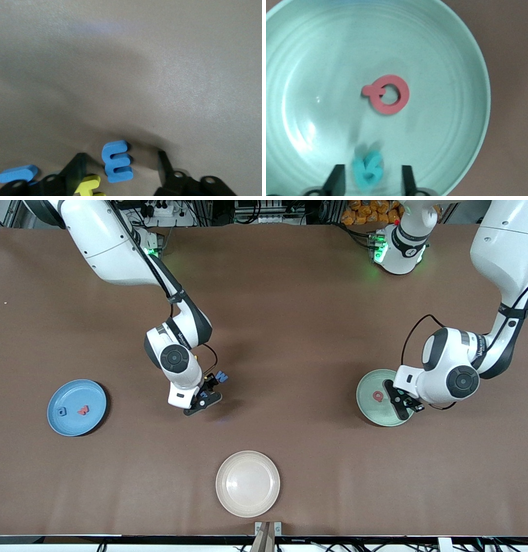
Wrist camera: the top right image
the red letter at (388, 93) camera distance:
19 centimetres
